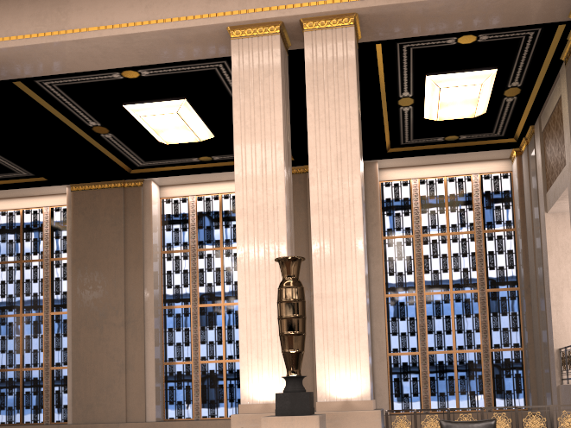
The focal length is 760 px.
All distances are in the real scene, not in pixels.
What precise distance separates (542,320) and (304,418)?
8.31 m

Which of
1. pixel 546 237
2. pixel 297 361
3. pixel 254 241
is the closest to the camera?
pixel 297 361

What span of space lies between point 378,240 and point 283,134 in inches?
268

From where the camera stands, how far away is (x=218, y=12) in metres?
11.1

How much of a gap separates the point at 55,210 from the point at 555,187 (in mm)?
11775

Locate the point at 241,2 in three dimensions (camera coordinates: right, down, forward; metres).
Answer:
(-0.61, -2.89, 11.03)

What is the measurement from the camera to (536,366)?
51.0ft

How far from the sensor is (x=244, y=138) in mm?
10765

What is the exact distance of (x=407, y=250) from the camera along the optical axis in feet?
57.1

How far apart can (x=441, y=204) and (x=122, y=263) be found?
750 centimetres

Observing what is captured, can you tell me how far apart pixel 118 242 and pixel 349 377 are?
9.54 m

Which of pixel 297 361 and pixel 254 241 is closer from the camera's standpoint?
pixel 297 361

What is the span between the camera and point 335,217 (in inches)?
405

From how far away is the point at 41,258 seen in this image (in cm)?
1885

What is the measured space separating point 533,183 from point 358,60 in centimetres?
537

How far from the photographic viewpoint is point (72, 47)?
11581 millimetres

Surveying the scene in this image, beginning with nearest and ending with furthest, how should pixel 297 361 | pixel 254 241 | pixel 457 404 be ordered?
1. pixel 297 361
2. pixel 254 241
3. pixel 457 404

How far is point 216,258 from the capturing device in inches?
713

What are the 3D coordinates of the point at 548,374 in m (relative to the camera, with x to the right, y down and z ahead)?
(5.09, 3.07, 14.39)

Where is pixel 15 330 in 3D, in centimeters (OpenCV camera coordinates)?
(-663, 287, 1853)

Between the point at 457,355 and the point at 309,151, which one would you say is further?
the point at 457,355

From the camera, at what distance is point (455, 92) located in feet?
44.6
